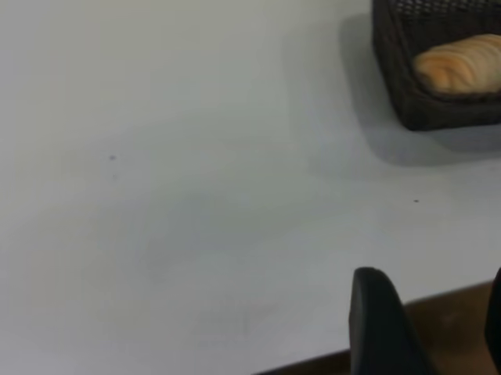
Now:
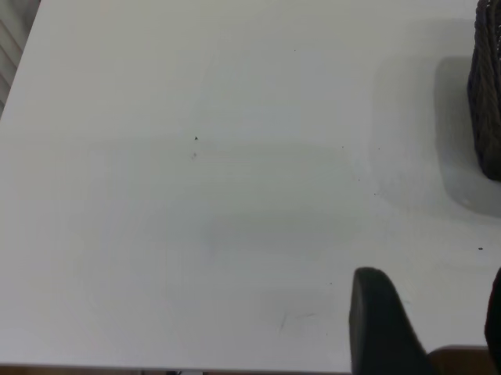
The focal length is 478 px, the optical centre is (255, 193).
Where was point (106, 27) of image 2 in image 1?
out of view
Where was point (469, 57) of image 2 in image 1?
[366, 14]
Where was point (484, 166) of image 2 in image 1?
[403, 120]
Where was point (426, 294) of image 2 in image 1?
[374, 258]
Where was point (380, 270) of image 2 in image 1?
on the gripper
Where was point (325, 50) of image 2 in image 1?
[225, 32]
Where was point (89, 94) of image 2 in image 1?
out of view
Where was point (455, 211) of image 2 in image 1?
[385, 170]
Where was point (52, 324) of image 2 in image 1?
out of view
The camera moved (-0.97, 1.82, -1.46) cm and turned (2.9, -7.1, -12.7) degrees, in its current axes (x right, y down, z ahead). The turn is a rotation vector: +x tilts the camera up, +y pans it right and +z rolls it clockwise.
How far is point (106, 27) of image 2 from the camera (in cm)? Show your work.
In image 1: out of view, so can't triangulate
Depth by eye ≈ 57.8 cm
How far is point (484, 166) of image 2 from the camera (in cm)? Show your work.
In image 1: (403, 120)
Lens distortion: small
Corrected for the turn = (403, 120) rotated by (-2.9, 7.1, 12.7) degrees = (480, 184)
Shift in y = 184 − 166 = 18 px
Pixels from centre = 184 − 193 = -9 px
Depth = (focal length × move down − pixels from centre × move ahead) ÷ shift = (478 × 1.82 − (-9) × (-1.46)) ÷ 18 = (869.96 − 13.14) ÷ 18 = 856.82 ÷ 18 = 47.6 cm
